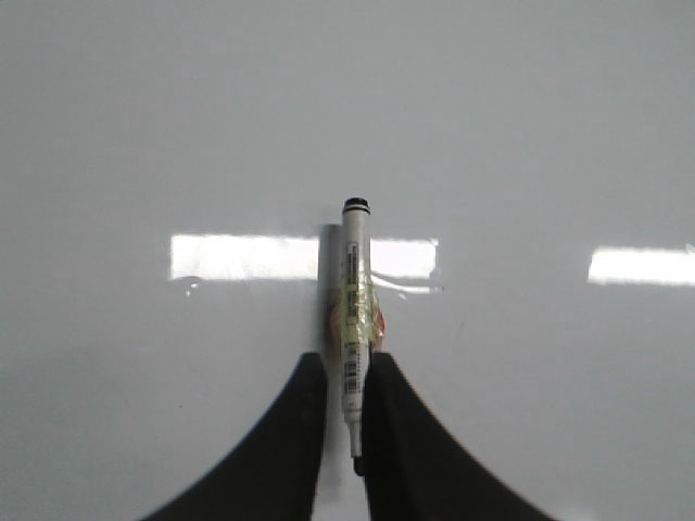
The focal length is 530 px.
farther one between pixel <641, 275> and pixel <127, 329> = pixel <641, 275>
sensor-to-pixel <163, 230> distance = 258 mm
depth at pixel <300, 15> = 345 mm
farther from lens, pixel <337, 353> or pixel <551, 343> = pixel <551, 343>
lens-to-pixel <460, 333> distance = 299 mm
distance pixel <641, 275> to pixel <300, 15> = 288 mm
